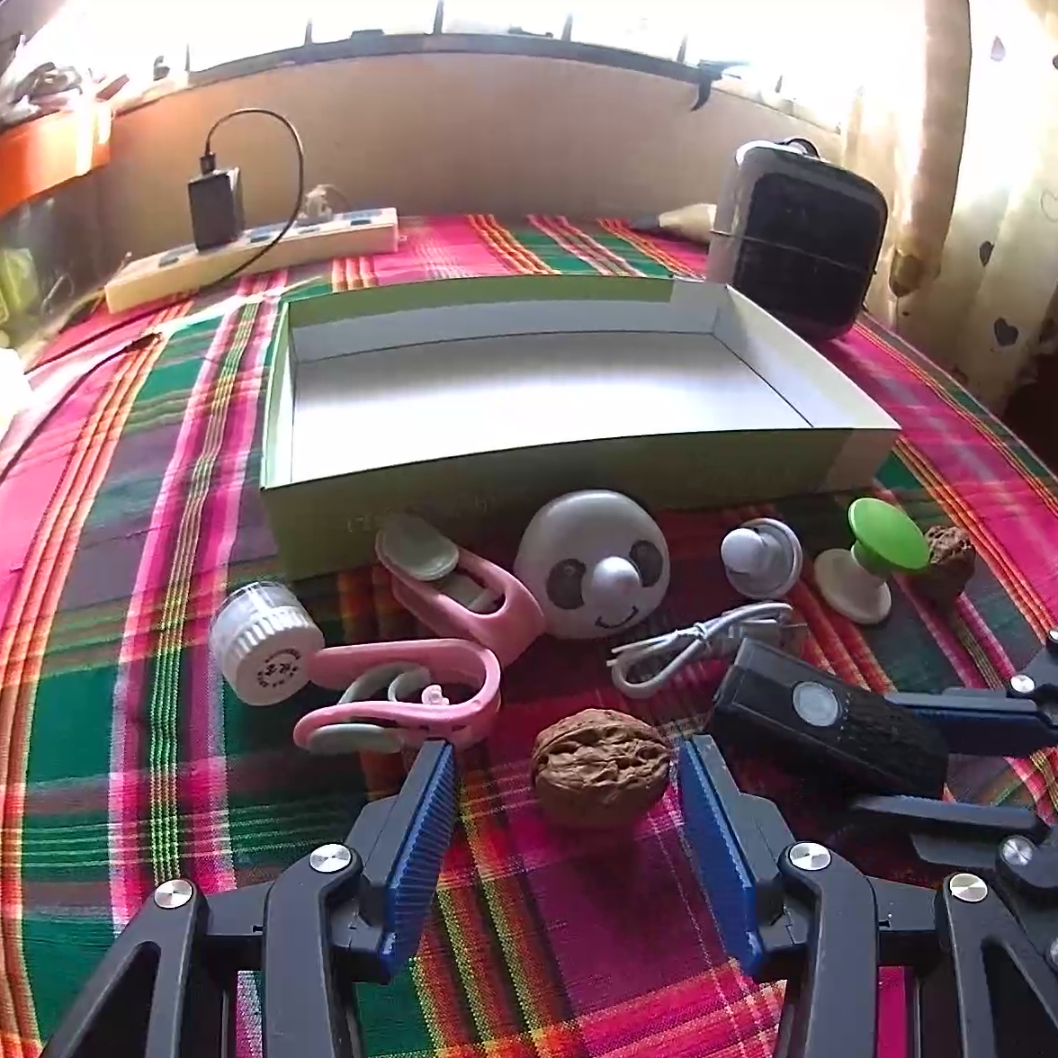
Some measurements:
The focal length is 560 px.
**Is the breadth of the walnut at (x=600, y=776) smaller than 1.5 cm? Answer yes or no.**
no

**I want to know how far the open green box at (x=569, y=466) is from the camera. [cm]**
~15.6 cm

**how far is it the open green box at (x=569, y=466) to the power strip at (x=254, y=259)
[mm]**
~355 mm

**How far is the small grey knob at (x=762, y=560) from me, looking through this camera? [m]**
~0.159 m

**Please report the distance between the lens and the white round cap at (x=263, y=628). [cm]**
~11.2 cm

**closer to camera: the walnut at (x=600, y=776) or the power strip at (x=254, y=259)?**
the walnut

